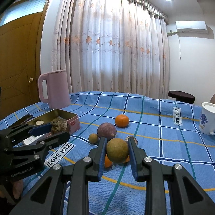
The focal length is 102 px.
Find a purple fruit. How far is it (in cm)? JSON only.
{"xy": [106, 130], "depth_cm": 24.7}
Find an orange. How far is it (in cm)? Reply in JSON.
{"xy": [122, 121], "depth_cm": 32.6}
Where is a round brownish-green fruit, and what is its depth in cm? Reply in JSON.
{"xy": [117, 150], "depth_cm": 9.9}
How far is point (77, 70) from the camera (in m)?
1.049
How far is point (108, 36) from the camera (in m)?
1.100
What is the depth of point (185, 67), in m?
1.817
